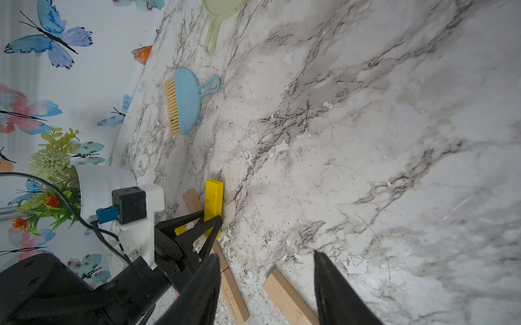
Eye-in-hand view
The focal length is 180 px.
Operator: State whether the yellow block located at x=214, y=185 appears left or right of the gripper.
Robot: Left.
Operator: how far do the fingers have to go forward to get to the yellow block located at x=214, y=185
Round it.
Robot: About 7 in.
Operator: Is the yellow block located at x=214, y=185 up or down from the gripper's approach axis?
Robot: Down.
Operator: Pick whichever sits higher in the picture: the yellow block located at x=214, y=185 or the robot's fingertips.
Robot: The yellow block located at x=214, y=185.
